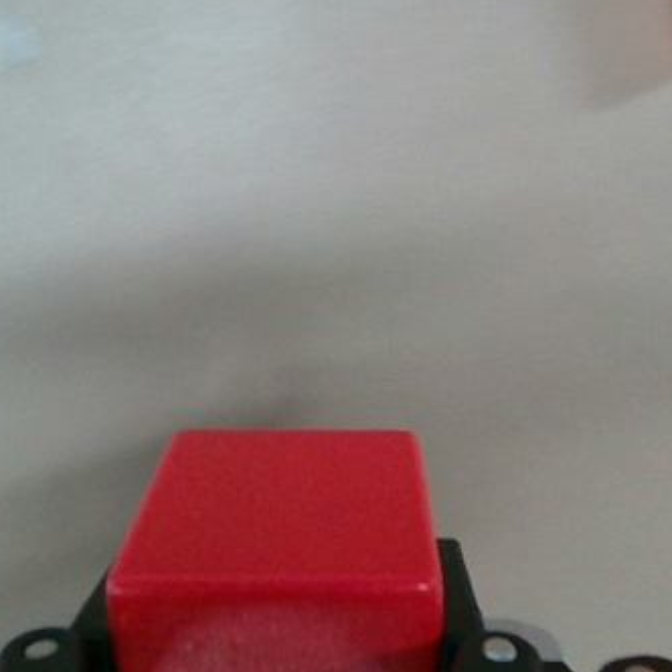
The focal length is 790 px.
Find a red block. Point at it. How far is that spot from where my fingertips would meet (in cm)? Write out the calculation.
Where the fingertips would meet: at (291, 579), depth ≈ 16.4 cm
Red block: at (278, 575), depth ≈ 11.3 cm
Ahead = object depth - fingertip depth = 11.3 - 16.4 = -5.1 cm
Right of the fingertips ≈ 0.1 cm
Down from the fingertips ≈ -2.0 cm
Total distance = sqrt(ahead^2 + right^2 + down^2) = sqrt((-5.1)^2 + 0.1^2 + (-2.0)^2) = 5.5 cm
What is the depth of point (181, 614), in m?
0.11
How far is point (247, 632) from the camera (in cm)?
11.3
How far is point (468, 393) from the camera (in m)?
0.28
